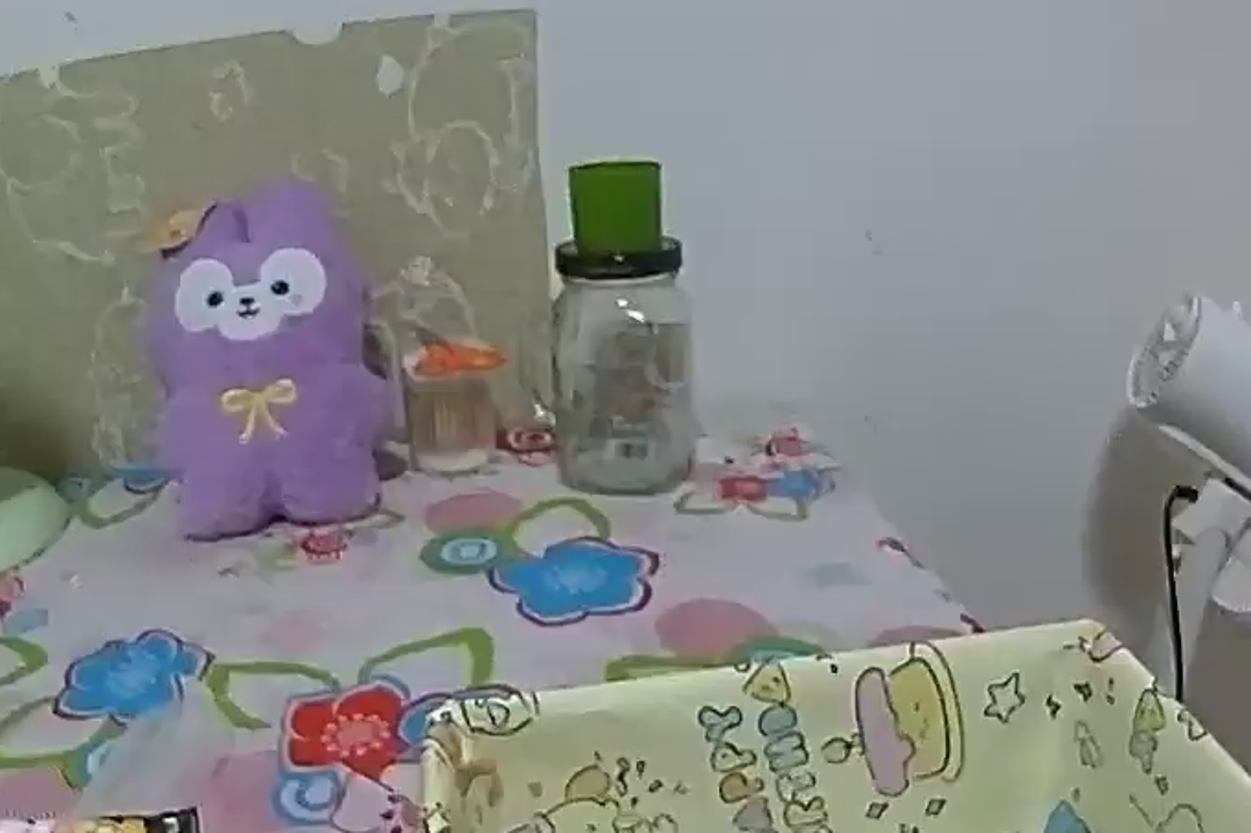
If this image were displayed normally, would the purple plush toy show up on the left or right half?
Left.

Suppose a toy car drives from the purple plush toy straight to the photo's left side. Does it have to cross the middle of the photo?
No.

